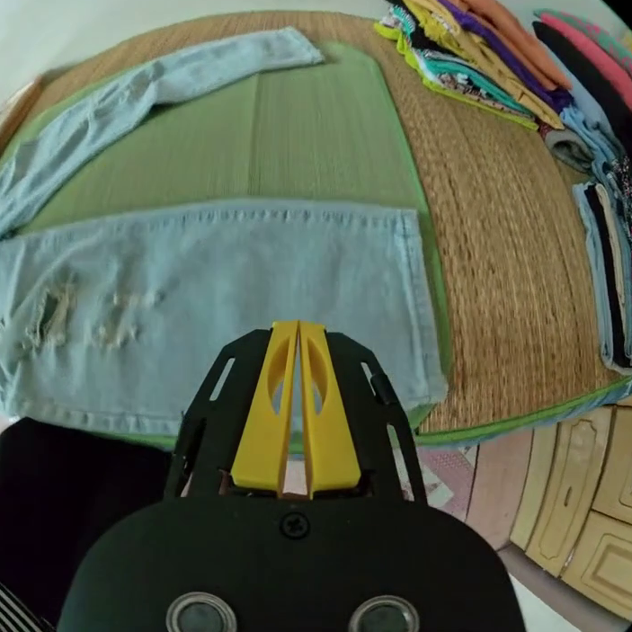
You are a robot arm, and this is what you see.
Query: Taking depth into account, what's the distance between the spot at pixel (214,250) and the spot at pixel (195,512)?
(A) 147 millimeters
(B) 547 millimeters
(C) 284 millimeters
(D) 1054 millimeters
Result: (C) 284 millimeters
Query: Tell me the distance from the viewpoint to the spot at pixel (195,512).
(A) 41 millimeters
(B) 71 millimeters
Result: (A) 41 millimeters
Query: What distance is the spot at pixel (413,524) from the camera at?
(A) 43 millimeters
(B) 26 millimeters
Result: (A) 43 millimeters
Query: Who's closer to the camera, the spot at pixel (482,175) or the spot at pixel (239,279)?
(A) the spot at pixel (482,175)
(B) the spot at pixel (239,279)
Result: (B) the spot at pixel (239,279)
